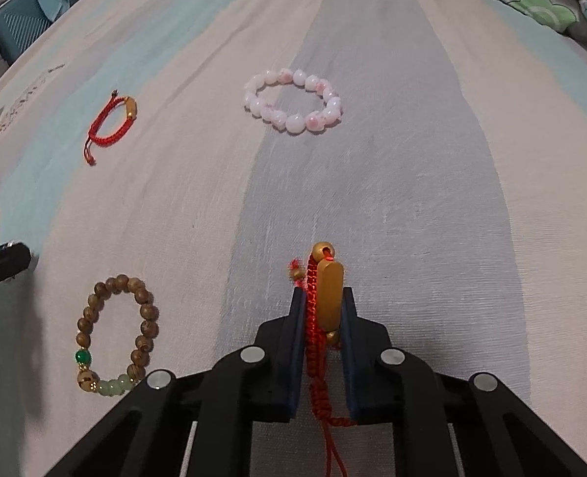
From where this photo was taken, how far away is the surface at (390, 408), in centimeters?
about 6.0 cm
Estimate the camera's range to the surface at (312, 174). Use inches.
about 6.5 in
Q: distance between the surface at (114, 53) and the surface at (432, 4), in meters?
about 0.483 m
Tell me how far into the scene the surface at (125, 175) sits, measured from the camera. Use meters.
about 0.184 m
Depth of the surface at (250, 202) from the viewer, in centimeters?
about 16.0 cm
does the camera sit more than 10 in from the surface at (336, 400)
no
